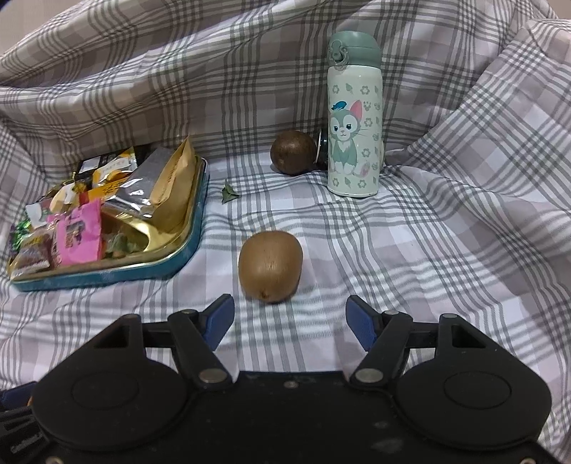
Of the plaid cloth at pixel <446, 250> and the kiwi at pixel <270, 266>, the shallower in depth is the kiwi.
Looking through the camera, the point at <506, 124> is about 8 inches away.
The range from the camera to the point at <130, 124> is 12 inches.
Between the point at <446, 303> and the point at <196, 222>, the more distant from the lens is the point at <196, 222>.
The distance of the plaid cloth at pixel <446, 250> from the kiwi at pixel <270, 266> is about 7 inches.
